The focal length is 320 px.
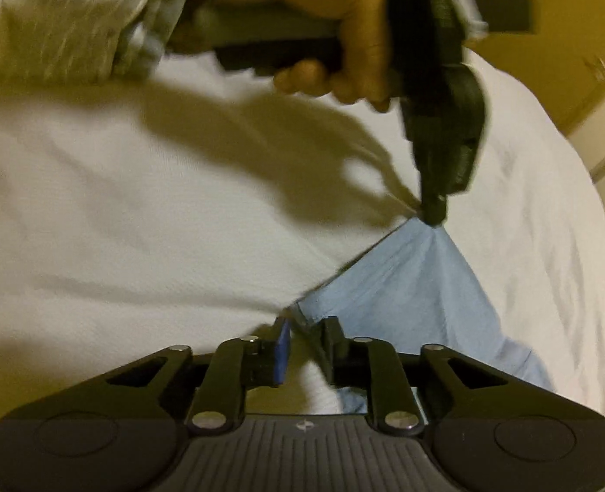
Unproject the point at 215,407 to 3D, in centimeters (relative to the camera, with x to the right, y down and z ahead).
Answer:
(-1.8, 3.4, 6.0)

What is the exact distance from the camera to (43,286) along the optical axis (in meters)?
0.106

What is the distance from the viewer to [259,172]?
0.594 ft

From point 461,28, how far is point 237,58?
0.105 m

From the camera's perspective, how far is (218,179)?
169 mm

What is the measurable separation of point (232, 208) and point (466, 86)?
0.127 meters

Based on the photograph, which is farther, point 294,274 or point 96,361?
point 294,274

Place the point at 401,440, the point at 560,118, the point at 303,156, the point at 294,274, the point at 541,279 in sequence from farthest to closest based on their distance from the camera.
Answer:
the point at 560,118
the point at 541,279
the point at 303,156
the point at 294,274
the point at 401,440

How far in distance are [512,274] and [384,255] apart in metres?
0.138

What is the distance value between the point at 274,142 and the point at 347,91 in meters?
0.064

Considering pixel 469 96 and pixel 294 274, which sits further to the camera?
pixel 294 274

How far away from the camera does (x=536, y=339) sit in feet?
0.676

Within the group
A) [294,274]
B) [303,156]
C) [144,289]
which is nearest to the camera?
[144,289]

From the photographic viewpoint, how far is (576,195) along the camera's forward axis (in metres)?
0.377

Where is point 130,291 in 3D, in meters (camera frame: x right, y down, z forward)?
(-0.074, 0.019, 0.123)

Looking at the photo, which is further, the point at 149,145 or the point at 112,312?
the point at 149,145

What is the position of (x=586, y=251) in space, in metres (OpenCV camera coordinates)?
(0.376, 0.004, 0.304)

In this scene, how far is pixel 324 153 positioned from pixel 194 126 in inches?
3.37

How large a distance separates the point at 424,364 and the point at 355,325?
0.062 metres

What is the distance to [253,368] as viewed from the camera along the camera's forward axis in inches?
3.62

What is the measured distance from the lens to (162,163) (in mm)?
160

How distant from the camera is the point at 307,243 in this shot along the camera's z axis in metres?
0.170

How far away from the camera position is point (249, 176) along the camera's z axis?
0.580 ft
